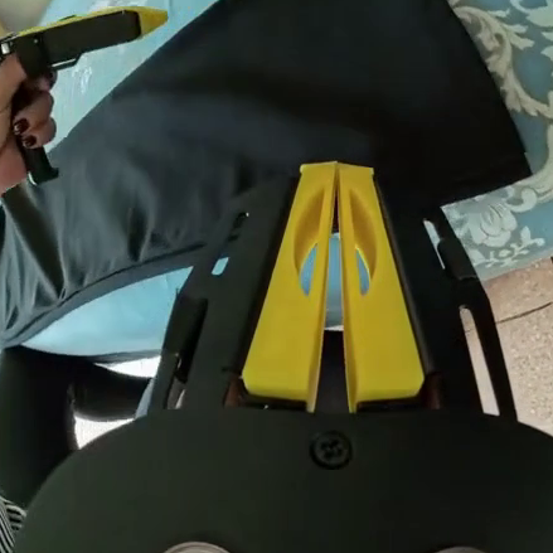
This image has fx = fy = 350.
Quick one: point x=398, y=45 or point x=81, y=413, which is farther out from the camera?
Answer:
point x=81, y=413
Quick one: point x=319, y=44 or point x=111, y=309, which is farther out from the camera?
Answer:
point x=111, y=309
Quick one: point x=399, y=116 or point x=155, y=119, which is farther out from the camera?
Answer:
point x=155, y=119
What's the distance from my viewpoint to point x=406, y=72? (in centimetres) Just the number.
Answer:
26.5
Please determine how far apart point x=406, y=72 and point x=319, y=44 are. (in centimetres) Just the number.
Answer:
10.9
